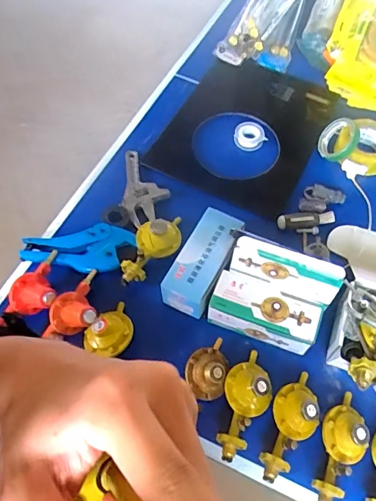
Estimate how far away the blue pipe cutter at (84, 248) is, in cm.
79.7
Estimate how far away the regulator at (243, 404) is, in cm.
67.0
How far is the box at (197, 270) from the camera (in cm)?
77.1
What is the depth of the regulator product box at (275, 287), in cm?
70.7
